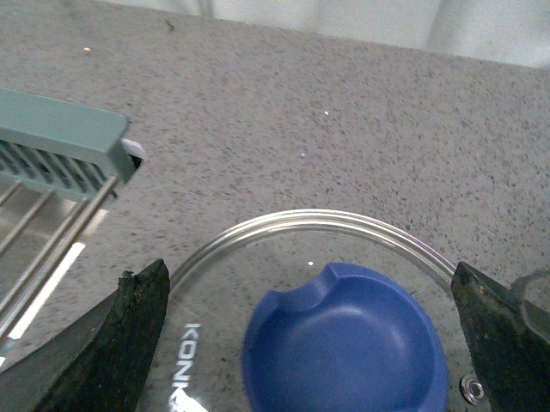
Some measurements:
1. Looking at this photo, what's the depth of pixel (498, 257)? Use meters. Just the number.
0.179
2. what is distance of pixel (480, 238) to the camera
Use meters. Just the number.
0.186
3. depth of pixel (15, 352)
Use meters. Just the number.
0.156
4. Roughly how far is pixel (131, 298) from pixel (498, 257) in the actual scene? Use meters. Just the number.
0.181
